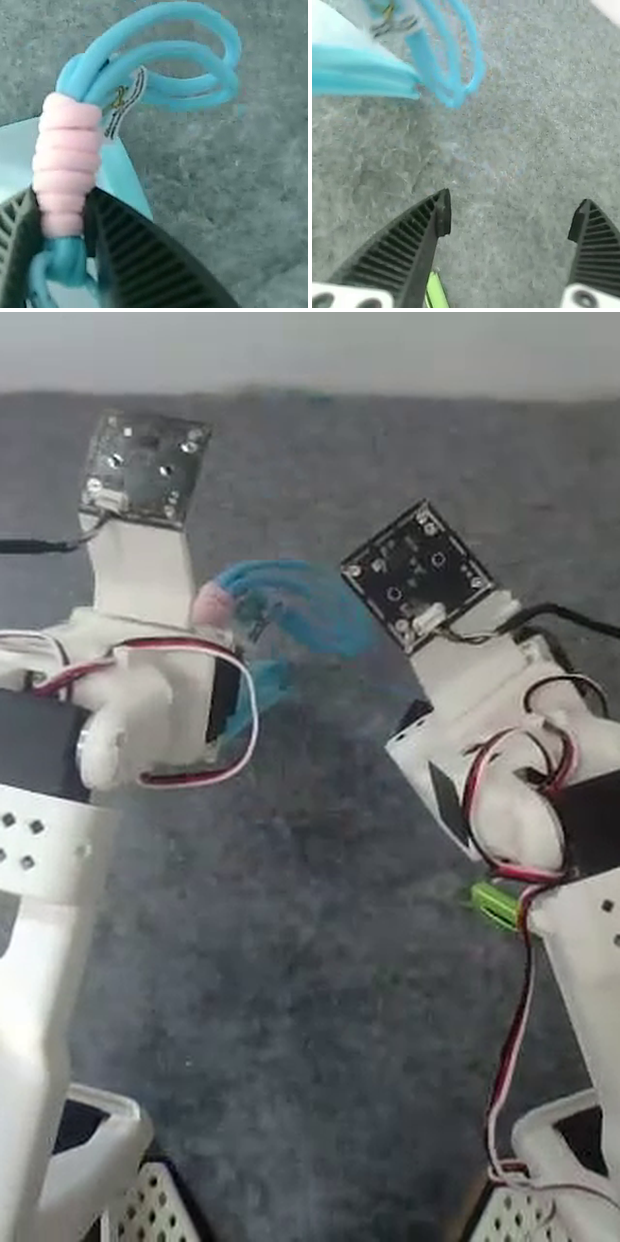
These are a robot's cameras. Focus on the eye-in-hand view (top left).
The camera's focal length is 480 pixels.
excess range of the spot at 259,124 relative to the spot at 39,201: 0.172 metres
far object the spot at 75,3 vs the pink wrap at 66,158: The spot at 75,3
estimated depth of the spot at 278,71: 0.304 metres
distance from camera to the spot at 13,83: 0.278 metres
Euclidean the pink wrap at 66,158–the spot at 226,134: 0.180 metres
the spot at 226,134 depth estimate: 0.290 metres
